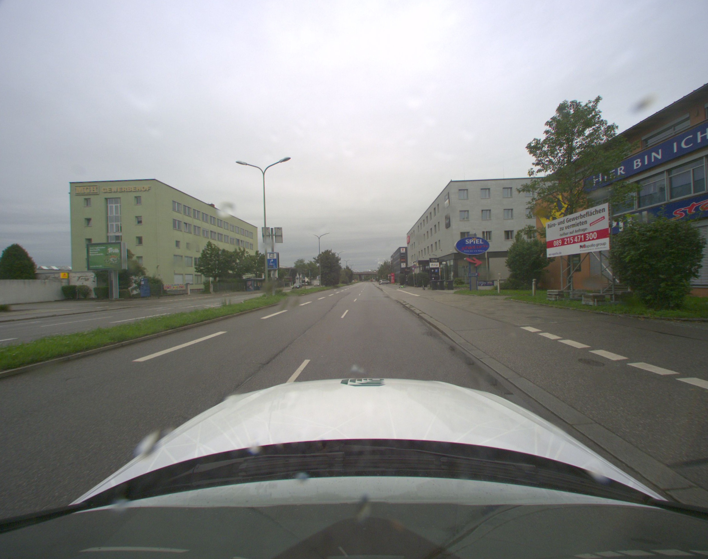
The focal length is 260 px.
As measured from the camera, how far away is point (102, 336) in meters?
6.43

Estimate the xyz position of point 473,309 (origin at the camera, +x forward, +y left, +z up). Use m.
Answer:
(11.11, -4.80, -1.30)

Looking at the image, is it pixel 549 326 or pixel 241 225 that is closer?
pixel 549 326

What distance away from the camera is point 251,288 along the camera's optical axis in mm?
53464

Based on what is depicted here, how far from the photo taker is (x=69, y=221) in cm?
4391

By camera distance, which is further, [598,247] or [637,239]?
[598,247]

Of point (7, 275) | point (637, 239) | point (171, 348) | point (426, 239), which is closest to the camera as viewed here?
point (171, 348)

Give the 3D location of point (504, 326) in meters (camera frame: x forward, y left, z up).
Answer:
(7.32, -4.02, -1.34)

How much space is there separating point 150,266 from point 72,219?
15.5 meters

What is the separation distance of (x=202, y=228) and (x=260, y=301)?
162 ft

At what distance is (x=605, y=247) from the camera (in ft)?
28.6

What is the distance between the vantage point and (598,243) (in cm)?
897

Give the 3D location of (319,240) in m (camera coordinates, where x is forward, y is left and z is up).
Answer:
(49.26, 7.29, 6.95)

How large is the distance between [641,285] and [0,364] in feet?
47.7

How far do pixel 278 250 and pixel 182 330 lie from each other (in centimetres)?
1582

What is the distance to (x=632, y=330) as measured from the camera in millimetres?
5824

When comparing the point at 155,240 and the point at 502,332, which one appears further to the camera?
the point at 155,240

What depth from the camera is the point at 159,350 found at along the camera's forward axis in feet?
20.0

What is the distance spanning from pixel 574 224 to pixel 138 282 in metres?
38.8

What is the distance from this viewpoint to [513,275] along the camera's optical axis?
75.3 feet

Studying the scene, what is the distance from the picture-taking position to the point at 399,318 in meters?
10.5

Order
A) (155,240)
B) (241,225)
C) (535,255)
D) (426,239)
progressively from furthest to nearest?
(241,225)
(426,239)
(155,240)
(535,255)

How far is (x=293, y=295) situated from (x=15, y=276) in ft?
101
